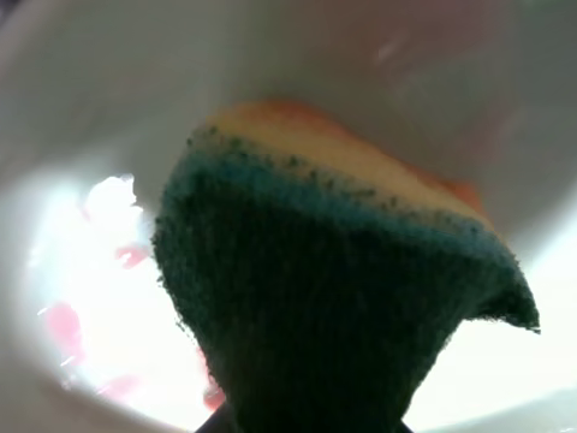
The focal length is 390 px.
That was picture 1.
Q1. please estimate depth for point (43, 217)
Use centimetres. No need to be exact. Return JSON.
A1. {"result_cm": 6}

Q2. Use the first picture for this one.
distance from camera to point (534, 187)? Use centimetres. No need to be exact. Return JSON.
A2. {"result_cm": 8}

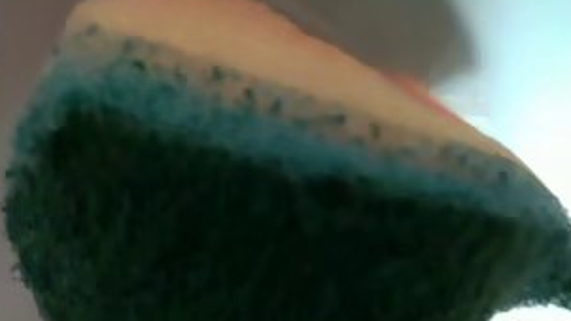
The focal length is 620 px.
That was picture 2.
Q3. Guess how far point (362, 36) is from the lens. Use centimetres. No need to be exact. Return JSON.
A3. {"result_cm": 8}

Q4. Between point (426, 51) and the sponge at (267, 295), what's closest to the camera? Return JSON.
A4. {"result": "sponge at (267, 295)"}

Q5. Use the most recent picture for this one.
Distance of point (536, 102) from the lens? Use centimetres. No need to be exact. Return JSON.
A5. {"result_cm": 9}

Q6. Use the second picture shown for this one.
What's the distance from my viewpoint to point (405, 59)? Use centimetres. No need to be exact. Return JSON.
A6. {"result_cm": 8}

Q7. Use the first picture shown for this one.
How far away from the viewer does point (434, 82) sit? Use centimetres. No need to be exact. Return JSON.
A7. {"result_cm": 6}

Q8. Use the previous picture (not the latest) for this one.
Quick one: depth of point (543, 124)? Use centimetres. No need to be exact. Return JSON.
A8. {"result_cm": 7}

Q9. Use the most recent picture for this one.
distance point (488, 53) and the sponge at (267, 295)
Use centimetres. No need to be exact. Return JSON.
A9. {"result_cm": 5}

